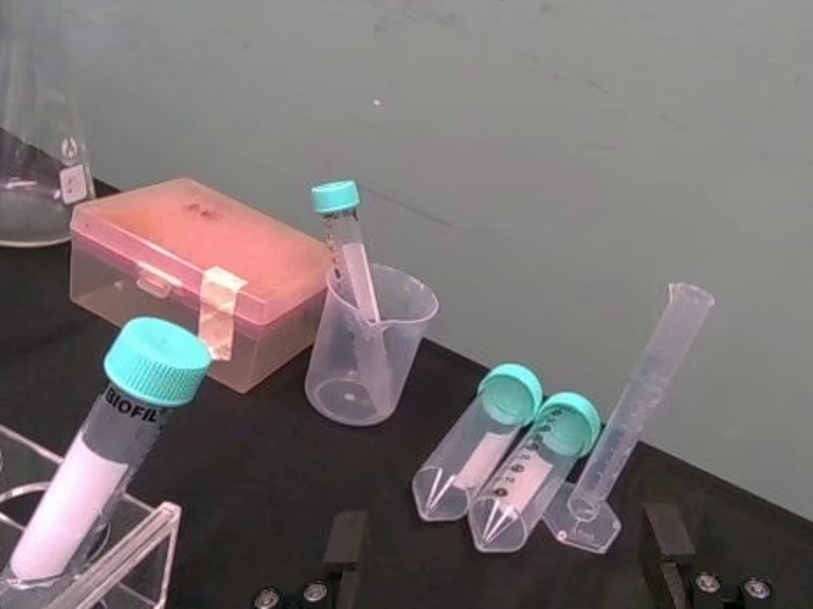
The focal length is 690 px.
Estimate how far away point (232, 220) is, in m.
0.382
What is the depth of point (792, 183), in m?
0.583
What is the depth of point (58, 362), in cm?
32.5
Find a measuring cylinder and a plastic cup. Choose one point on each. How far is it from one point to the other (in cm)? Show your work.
Measuring cylinder: at (645, 397), depth: about 30.7 cm
Plastic cup: at (367, 362), depth: about 33.7 cm
Difference in the image plane: about 12.8 cm
Depth difference = 33.7 - 30.7 = 3.0 cm
Distance = sqrt(difference in the image plane^2 + depth difference^2) = sqrt(12.8^2 + 3.0^2) = 13.1 cm
